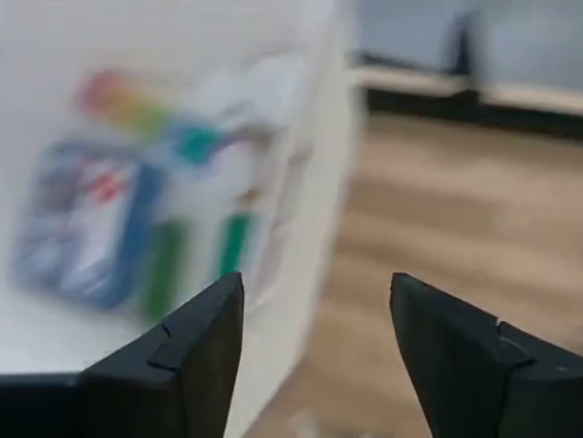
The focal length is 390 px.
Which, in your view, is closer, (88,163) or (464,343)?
(464,343)

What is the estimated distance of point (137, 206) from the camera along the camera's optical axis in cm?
39.3

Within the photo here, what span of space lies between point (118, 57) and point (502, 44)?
0.374 metres

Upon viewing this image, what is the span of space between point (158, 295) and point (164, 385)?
1.189 feet

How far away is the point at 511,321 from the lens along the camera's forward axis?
32.4 cm

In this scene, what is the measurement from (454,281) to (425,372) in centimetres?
28.1

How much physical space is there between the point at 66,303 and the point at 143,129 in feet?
0.638

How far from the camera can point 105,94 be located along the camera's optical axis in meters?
0.440

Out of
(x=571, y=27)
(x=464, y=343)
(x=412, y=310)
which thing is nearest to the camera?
(x=464, y=343)

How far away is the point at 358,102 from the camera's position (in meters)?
0.389

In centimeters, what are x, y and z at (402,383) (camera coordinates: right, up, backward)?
(9.5, -14.0, -33.6)

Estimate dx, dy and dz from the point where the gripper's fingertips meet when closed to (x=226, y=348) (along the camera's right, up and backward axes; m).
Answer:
(-0.023, -0.009, 0.025)

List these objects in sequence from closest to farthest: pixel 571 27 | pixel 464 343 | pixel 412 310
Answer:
pixel 464 343
pixel 412 310
pixel 571 27

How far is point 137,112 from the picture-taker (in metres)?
0.425

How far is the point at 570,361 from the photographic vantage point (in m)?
0.061

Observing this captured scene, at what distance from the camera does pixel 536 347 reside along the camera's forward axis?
2.58 inches

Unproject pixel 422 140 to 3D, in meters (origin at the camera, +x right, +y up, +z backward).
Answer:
(0.121, 0.073, -0.369)

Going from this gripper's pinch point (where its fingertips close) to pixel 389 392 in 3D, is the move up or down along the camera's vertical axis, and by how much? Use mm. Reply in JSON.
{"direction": "down", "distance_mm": 129}

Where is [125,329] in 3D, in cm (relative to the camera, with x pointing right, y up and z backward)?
(-16.2, -10.7, -38.0)

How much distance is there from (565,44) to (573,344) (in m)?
0.255

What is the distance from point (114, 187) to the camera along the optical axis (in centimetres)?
39.3

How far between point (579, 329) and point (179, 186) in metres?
0.375

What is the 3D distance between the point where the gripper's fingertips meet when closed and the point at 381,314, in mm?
263

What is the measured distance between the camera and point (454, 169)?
35.7 centimetres

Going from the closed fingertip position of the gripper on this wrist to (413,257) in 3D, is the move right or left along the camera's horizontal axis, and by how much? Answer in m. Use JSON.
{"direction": "right", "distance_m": 0.100}

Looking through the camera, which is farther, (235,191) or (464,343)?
(235,191)

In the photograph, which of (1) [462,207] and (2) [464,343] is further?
(1) [462,207]
